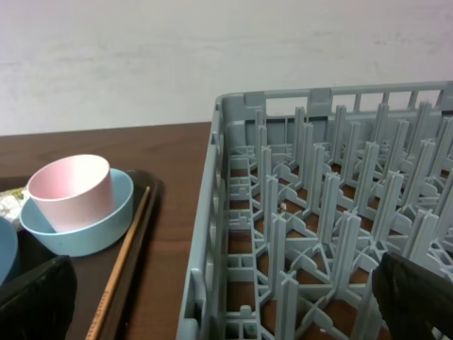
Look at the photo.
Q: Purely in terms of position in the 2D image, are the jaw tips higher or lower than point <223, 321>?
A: In the 2D image, the jaw tips appear higher than point <223, 321>.
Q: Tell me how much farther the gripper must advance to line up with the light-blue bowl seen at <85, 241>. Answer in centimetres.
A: About 16.7 centimetres, forward only.
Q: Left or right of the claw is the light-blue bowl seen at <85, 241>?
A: For the light-blue bowl seen at <85, 241>, it's left.
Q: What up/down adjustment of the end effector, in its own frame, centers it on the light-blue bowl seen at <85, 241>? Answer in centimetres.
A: For the arm to point straight at the light-blue bowl seen at <85, 241>, its up/down shift in the gripper frame is 11.6 centimetres down.
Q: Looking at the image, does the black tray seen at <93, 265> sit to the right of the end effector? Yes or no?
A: no
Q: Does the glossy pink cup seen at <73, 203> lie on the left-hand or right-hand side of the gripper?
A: It's left for the glossy pink cup seen at <73, 203>.
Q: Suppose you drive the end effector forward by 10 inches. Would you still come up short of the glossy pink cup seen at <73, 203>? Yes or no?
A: no
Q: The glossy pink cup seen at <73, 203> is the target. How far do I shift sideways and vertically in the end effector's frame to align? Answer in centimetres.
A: Aligning the claw with the glossy pink cup seen at <73, 203> in the gripper's frame takes 12.9 centimetres left and 6.7 centimetres down.
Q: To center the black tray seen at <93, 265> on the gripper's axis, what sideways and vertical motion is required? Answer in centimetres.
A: To center the black tray seen at <93, 265> on the tool axis, the gripper moves 12.9 centimetres left and 14.6 centimetres down.
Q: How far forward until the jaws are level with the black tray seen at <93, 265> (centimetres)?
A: Looks like 16.7 centimetres.
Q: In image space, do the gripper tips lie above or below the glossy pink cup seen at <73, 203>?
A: In the photo, the gripper tips are below the glossy pink cup seen at <73, 203>.
